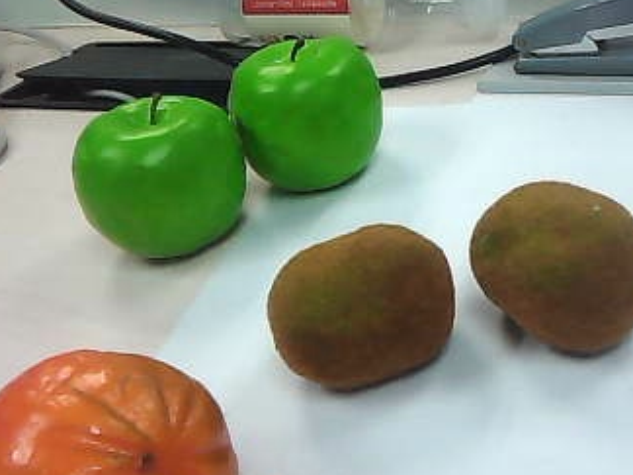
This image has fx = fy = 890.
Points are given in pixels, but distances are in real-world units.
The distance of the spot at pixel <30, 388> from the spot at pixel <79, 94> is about 417mm.
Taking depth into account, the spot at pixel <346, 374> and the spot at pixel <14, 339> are 178mm apart.
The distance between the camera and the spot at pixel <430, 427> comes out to 315mm.
